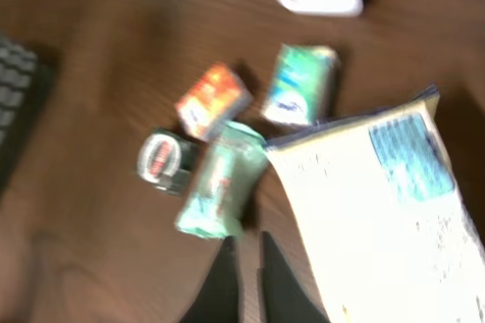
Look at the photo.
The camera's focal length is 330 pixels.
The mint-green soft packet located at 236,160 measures 52 mm across.
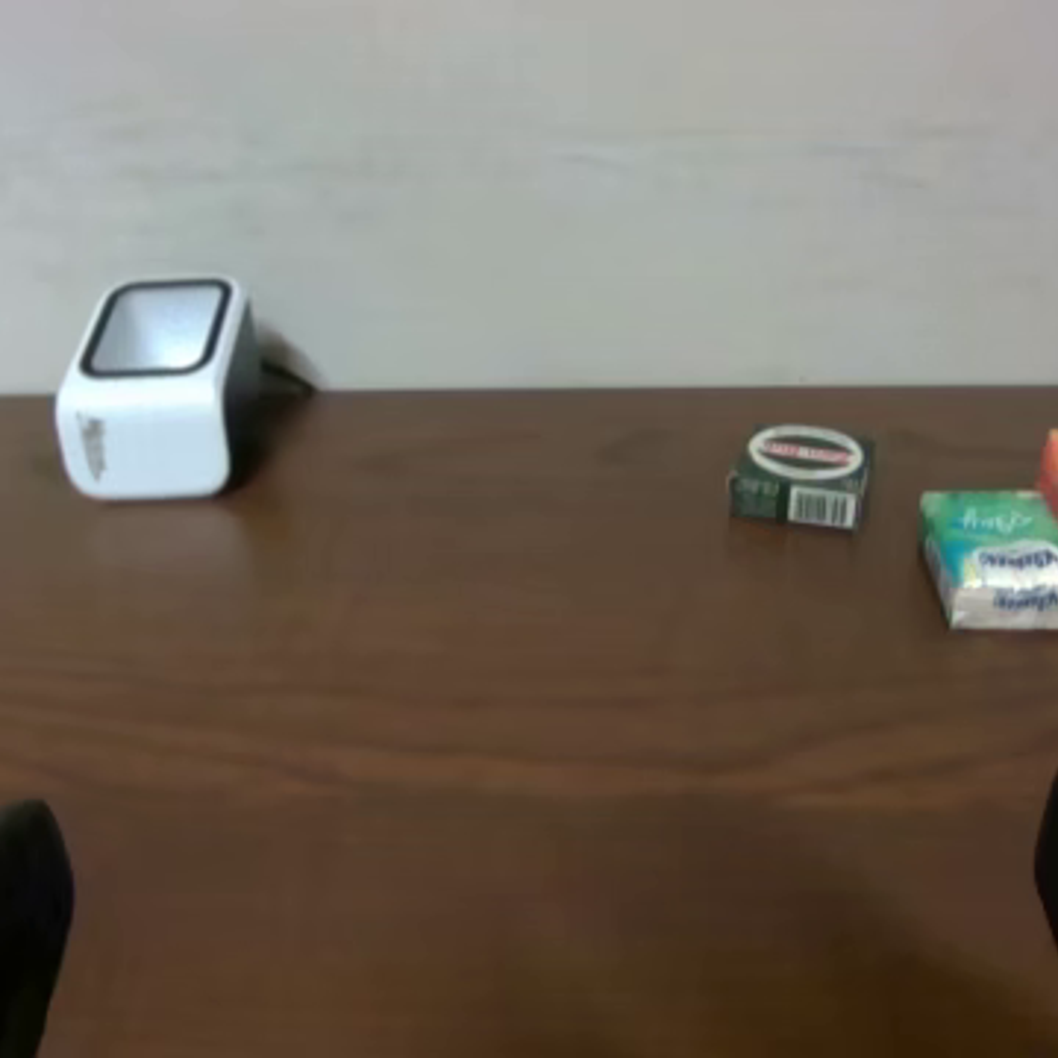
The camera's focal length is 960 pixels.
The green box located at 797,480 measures 60 mm across.
